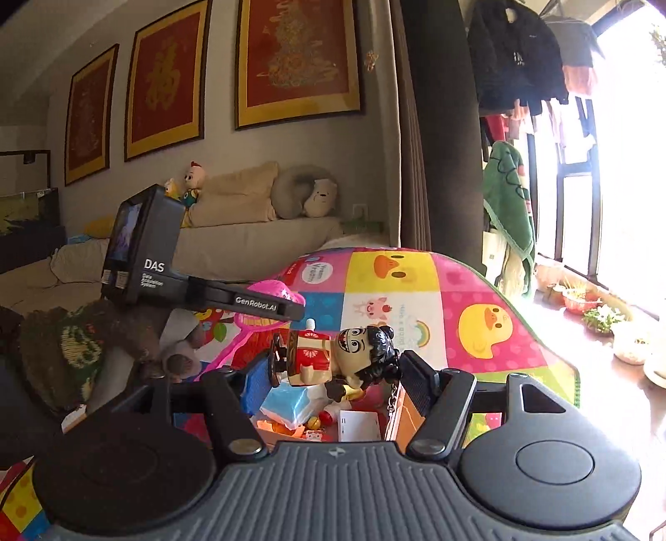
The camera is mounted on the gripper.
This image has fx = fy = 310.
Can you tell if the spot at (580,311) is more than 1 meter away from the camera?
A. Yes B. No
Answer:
A
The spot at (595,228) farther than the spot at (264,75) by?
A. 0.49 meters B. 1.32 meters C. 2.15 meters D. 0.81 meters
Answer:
A
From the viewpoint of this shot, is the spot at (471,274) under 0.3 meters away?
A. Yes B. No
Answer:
B
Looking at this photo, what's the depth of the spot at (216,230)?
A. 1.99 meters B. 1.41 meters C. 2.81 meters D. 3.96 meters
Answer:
B
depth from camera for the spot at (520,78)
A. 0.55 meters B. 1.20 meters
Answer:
B
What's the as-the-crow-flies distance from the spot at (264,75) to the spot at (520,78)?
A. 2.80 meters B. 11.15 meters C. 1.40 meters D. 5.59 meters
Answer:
C
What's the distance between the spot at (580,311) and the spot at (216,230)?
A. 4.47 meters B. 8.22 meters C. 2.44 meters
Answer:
C
